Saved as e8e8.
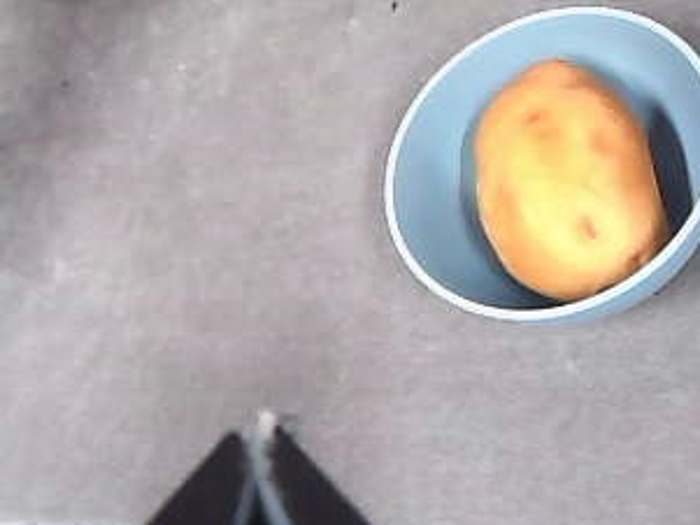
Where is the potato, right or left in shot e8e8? right
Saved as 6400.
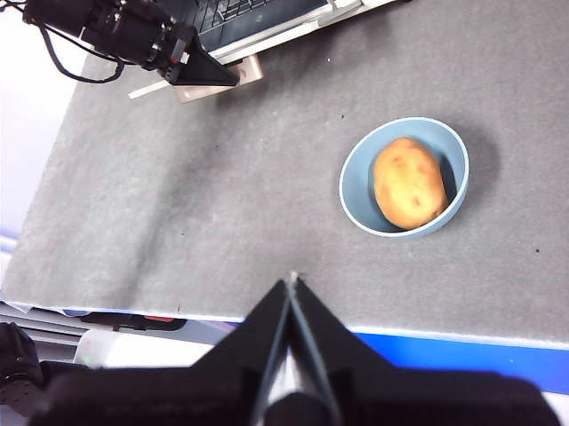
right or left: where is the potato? right
